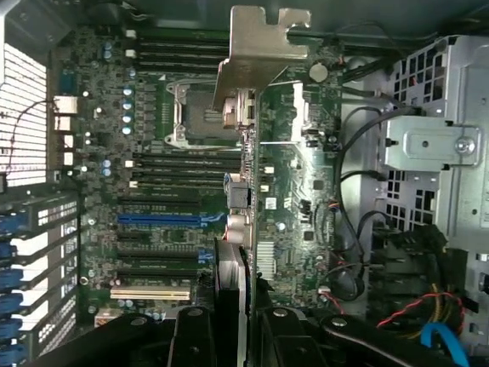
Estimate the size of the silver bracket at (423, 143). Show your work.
Actual size: about 8.2 cm
Edges: (388, 142), (479, 146)
Apparent size = sqrt((479 - 388)^2 + (146 - 142)^2) = 91 px
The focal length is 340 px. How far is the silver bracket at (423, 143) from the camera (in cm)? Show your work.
Depth = focal length * actual size / apparent size = 340 * 8.2 / 91 = 30.6 cm
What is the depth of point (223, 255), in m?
0.14
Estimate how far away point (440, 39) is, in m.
0.31
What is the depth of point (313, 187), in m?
0.37
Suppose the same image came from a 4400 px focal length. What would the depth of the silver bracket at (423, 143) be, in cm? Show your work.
Depth = focal length * actual size / apparent size = 4400 * 8.2 / 91 = 396.5 cm
